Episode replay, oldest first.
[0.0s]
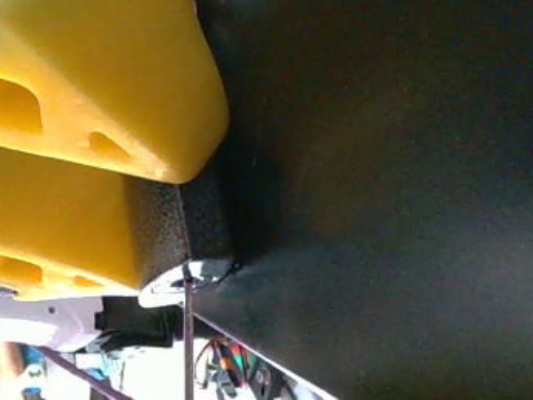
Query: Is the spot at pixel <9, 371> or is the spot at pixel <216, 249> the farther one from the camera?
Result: spot at pixel <9, 371>
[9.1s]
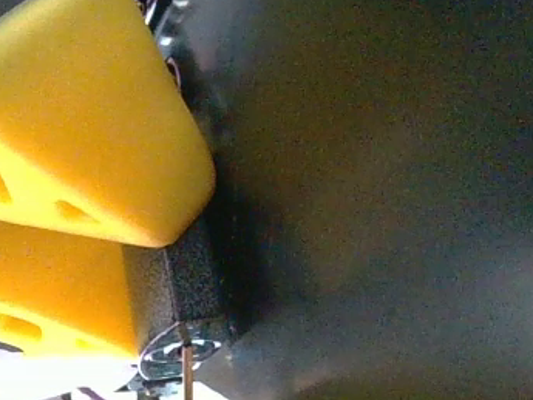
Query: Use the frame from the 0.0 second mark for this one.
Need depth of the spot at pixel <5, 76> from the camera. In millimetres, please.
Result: 70
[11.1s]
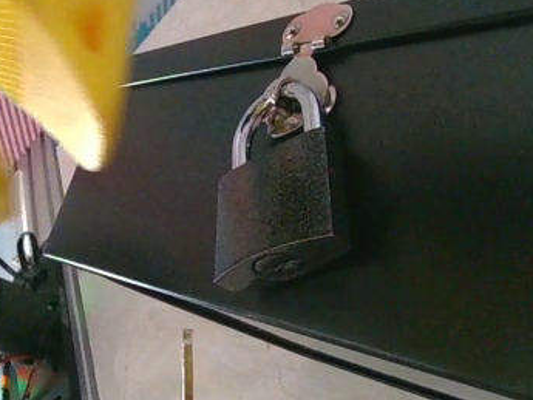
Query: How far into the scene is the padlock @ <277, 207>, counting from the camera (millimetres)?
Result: 133
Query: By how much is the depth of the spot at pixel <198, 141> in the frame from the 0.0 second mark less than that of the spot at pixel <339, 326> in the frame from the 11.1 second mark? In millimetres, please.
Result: 35
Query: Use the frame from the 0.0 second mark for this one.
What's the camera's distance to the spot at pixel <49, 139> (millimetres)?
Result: 80
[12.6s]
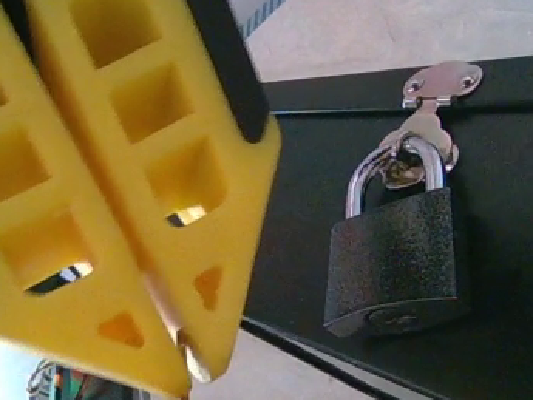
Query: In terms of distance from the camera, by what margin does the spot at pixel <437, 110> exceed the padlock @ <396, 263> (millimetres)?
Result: 30
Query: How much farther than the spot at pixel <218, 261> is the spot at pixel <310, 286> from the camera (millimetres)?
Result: 82
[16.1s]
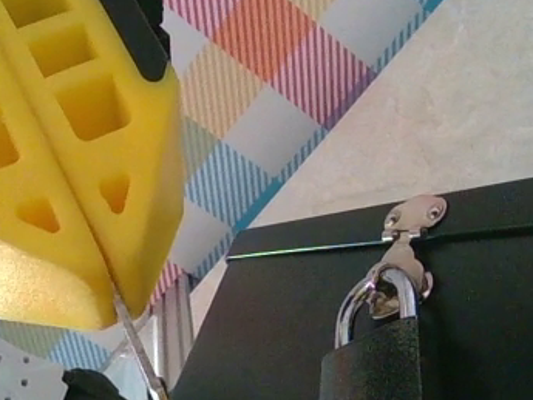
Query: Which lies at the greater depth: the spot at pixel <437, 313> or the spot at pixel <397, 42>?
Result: spot at pixel <397, 42>
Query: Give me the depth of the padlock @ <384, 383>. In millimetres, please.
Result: 141
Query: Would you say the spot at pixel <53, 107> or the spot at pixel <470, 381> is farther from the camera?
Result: spot at pixel <470, 381>
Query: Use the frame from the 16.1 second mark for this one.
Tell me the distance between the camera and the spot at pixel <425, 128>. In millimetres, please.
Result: 553
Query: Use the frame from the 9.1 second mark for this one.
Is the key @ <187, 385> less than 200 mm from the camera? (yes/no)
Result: Yes
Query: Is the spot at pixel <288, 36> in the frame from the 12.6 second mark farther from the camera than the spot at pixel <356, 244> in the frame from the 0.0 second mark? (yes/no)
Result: Yes
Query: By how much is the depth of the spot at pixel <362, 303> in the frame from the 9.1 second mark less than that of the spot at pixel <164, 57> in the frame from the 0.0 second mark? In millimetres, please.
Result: 20
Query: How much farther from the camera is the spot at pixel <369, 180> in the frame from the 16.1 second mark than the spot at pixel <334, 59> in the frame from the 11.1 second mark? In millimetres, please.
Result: 418
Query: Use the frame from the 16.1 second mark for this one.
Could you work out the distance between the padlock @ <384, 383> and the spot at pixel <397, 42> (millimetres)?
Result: 654
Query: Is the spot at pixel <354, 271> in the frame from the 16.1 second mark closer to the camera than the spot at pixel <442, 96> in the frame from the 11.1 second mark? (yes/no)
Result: No
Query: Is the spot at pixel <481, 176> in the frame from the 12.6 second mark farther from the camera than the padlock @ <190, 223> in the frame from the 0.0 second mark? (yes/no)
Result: Yes
